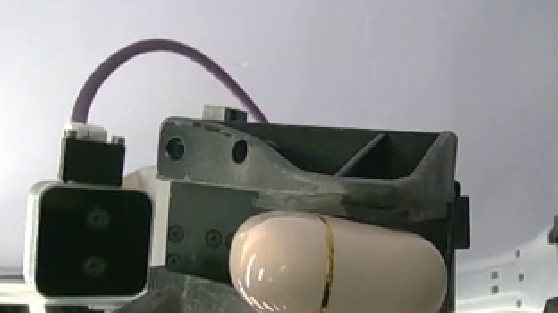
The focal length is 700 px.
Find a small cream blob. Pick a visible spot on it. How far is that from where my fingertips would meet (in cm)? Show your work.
Where the fingertips would meet: at (358, 309), depth ≈ 14.9 cm
Small cream blob: at (306, 269), depth ≈ 13.5 cm
Forward = object depth − fingertip depth = 13.5 − 14.9 = -1.4 cm
Right of the fingertips ≈ -1.0 cm
Down from the fingertips ≈ -0.9 cm
Straight-line distance = √(forward² + right² + down²) = √((-1.4)² + (-1.0)² + (-0.9)²) = 1.9 cm
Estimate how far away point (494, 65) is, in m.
0.69
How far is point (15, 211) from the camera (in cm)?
76.9
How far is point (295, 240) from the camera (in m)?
0.14
